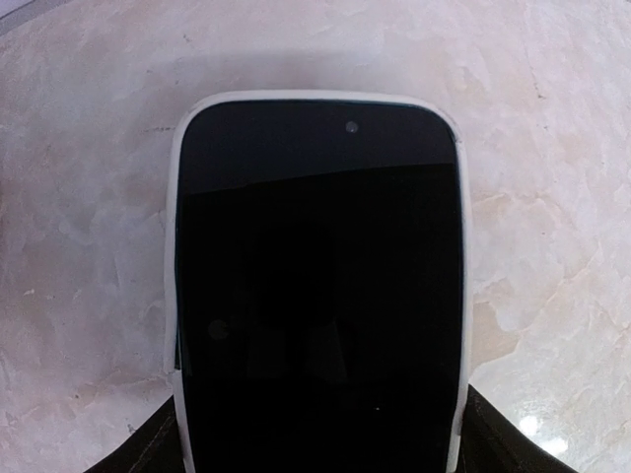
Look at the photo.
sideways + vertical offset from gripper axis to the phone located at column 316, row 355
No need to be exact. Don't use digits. zero centimetres left / three centimetres up
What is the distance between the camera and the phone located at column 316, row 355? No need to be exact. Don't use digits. eight centimetres
